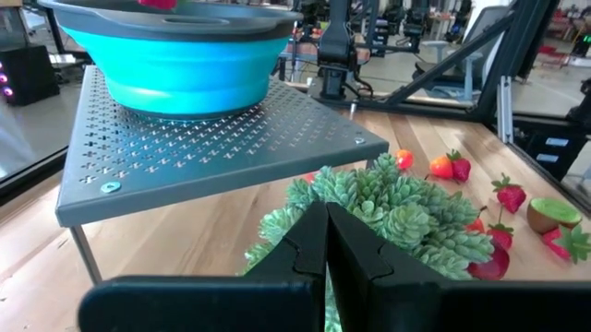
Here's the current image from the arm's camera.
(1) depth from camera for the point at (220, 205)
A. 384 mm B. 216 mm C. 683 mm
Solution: A. 384 mm
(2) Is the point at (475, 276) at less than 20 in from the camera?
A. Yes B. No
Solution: A. Yes
